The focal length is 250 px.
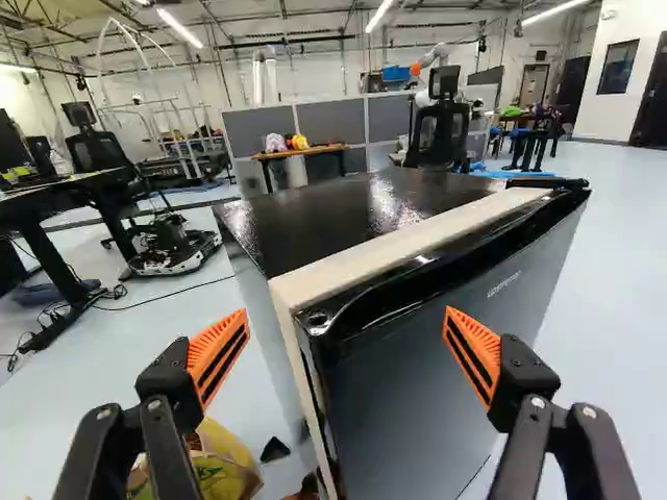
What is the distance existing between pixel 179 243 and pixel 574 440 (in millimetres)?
2312

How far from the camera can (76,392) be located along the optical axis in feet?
3.319

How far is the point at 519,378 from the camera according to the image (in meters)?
0.113

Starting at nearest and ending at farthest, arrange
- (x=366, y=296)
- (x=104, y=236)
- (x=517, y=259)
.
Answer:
(x=366, y=296) → (x=517, y=259) → (x=104, y=236)

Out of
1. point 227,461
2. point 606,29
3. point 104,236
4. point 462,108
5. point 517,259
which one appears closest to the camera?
point 517,259

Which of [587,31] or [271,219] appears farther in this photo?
[587,31]

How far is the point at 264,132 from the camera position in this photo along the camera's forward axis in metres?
2.802

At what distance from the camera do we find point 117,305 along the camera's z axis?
155.9cm

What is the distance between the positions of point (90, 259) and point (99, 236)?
0.804m

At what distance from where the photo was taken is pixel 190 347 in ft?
0.436

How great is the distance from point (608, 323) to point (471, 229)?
1357mm

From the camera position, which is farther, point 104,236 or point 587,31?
point 587,31

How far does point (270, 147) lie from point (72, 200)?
67.53 inches

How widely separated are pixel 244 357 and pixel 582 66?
9.462 m

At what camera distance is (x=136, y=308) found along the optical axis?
1.519m

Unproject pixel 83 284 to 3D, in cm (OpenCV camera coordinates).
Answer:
(-166.9, 15.3, 155.1)

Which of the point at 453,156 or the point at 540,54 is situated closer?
the point at 453,156

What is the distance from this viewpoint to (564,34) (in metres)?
6.279

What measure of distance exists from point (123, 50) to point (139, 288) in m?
6.641

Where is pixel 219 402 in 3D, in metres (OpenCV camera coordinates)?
(-0.473, 0.538, 0.933)

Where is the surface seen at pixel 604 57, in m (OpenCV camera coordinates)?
(5.626, -4.391, 5.028)

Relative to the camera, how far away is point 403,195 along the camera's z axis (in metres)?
0.383

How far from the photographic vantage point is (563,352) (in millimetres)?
965
